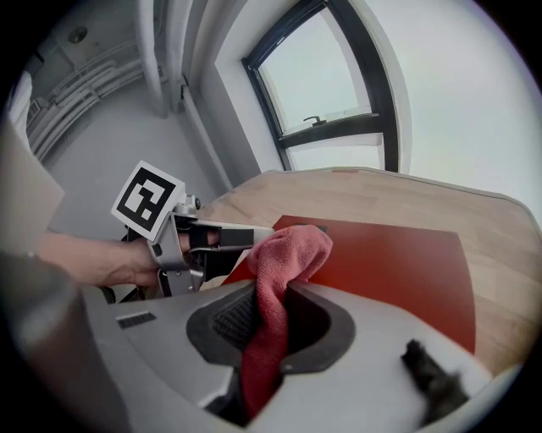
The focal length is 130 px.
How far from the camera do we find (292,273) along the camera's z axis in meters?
0.095

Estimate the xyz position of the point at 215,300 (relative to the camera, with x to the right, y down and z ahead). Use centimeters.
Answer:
(-3.3, 4.9, 6.2)

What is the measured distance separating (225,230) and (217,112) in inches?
61.11

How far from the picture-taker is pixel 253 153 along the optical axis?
3.403 ft

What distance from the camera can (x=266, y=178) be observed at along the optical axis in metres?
0.794

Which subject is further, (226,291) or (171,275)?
(171,275)

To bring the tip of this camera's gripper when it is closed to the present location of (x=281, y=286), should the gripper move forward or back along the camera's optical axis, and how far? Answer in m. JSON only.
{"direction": "back", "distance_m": 0.018}

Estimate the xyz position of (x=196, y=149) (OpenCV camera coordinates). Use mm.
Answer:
(-1137, -978, 1600)

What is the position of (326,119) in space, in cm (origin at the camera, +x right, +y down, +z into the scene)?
(36.3, -66.3, 72.6)

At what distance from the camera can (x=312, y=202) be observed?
14.10 inches

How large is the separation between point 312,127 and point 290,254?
3.317ft

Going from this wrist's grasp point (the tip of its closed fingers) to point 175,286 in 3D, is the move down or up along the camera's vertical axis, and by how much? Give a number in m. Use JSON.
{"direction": "down", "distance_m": 0.022}

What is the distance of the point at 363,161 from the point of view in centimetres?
68.5

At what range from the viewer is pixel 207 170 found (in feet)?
5.778

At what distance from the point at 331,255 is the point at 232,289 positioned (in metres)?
0.104

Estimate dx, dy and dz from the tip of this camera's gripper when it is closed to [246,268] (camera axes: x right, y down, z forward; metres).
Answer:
(-0.029, 0.015, 0.049)

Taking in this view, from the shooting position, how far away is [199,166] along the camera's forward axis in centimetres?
168.9

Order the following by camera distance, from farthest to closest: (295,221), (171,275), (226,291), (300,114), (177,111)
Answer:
(177,111), (300,114), (295,221), (171,275), (226,291)

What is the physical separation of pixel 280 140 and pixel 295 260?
4.082 feet

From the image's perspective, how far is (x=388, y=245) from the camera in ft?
0.345

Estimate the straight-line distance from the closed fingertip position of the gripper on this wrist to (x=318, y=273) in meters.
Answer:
0.053

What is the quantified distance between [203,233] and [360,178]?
45.7cm

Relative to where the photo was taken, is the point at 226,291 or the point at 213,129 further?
the point at 213,129

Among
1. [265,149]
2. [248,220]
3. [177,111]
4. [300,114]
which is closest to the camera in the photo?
[248,220]

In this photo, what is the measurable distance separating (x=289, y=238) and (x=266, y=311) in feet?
0.194

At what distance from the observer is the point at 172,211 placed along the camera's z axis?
0.105 m

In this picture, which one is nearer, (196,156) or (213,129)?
(213,129)
